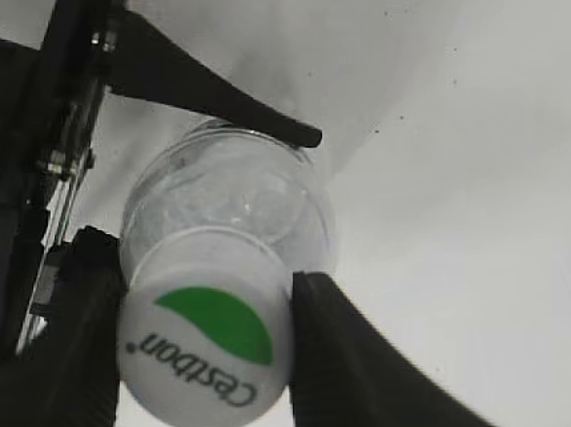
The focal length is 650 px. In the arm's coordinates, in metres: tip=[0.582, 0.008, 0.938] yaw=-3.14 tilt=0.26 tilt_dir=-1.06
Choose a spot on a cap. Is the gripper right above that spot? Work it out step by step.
Cap: pixel (205, 346)
Going straight down, the gripper lands at: (207, 323)
Offset right in the image ≈ 0.002 m
Offset up in the image ≈ 0.001 m
Image right, in the arm's axes = (cos(yaw), sin(yaw)) = (cos(-3.14), sin(-3.14)) = (-1.000, -0.002)
Image up, in the arm's axes = (-sin(yaw), cos(yaw)) = (0.002, -1.000)
Move = offset right · image right + offset up · image up = 0.002 · (-1.000, -0.002) + 0.001 · (0.002, -1.000) = (-0.002, -0.001) m
New position = tip + move = (0.582, 0.008) + (-0.002, -0.001) = (0.580, 0.007) m
Length of the move = √((-0.002)² + (-0.001)²) = 0.002 m
Lined up (within 0.02 m)? 0.002 < 0.02, so yes
